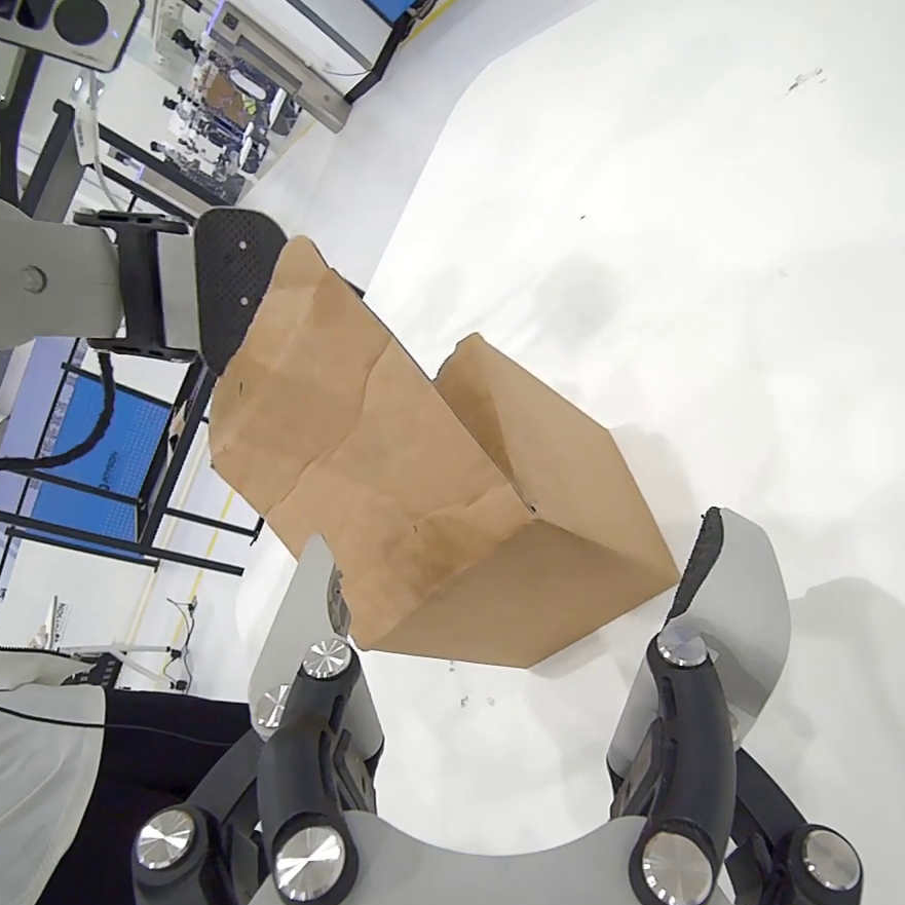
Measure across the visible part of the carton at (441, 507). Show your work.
Actual size ~ 15.0 cm
Edges: (234, 354), (602, 626)
Size in the image = sqrt((602 - 234)**2 + (626 - 354)**2) = 458 px
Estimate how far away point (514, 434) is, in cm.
13.1
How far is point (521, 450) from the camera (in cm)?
12.9
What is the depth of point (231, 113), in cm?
352.6
